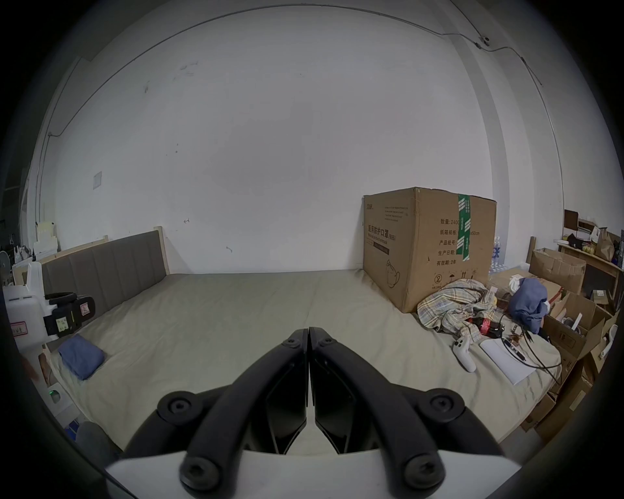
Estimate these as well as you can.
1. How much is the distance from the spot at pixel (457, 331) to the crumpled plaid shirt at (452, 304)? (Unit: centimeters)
~12.0 cm
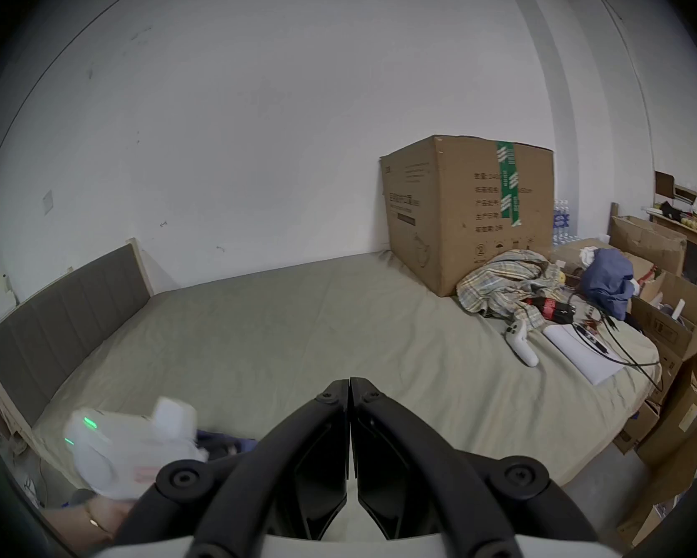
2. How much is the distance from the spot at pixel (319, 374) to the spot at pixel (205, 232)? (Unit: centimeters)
~106.8 cm
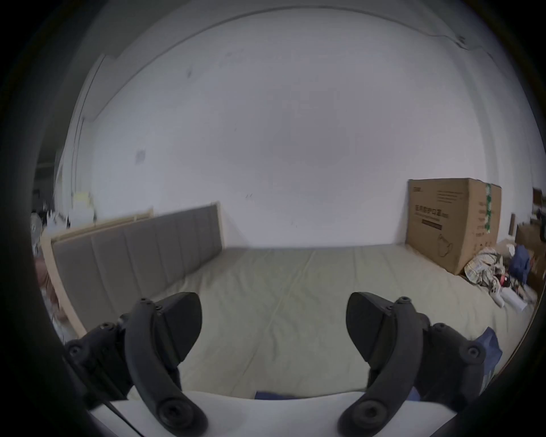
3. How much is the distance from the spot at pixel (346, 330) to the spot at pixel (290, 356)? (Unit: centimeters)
~18.8 cm
